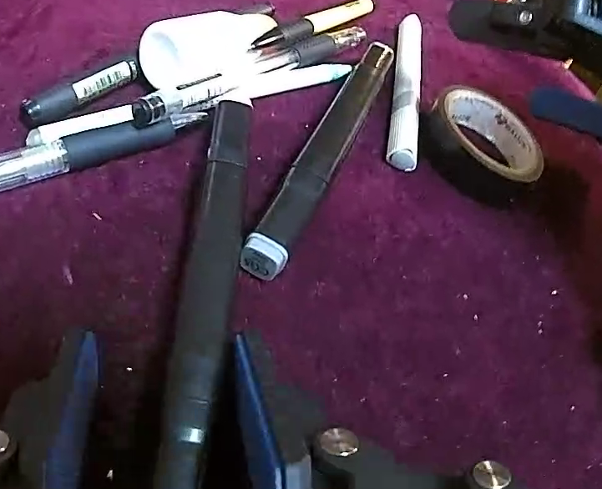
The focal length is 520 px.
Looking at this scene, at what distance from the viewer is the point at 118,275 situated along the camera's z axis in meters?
0.136

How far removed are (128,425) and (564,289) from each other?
0.178 metres

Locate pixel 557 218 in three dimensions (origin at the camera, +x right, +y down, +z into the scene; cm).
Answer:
(12.5, -1.0, 22.5)

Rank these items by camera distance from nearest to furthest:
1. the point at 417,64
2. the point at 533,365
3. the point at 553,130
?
the point at 533,365 → the point at 417,64 → the point at 553,130

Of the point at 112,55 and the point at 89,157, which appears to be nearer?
the point at 89,157

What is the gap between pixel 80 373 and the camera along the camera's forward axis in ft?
0.309

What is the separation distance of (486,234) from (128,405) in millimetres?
149

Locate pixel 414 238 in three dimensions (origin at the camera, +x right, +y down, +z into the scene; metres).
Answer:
(0.042, -0.002, 0.184)

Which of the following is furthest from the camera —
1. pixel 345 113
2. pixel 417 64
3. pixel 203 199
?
pixel 417 64

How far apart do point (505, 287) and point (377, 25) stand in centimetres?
16.9

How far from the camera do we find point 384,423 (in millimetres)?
139

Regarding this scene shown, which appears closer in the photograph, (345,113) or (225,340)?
(225,340)

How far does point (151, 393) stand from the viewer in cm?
12.2

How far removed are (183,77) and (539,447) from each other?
17.8 cm

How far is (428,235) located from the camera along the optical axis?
187mm

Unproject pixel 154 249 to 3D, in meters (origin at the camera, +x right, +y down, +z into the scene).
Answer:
(-0.043, 0.001, 0.145)

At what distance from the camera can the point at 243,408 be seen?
10.1 centimetres

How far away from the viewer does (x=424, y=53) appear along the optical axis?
27.3 cm

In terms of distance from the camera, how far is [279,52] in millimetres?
197

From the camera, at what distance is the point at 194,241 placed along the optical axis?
14.0cm

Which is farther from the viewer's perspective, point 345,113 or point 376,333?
point 345,113

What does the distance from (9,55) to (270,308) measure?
0.143 m

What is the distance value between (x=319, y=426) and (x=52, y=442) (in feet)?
0.151
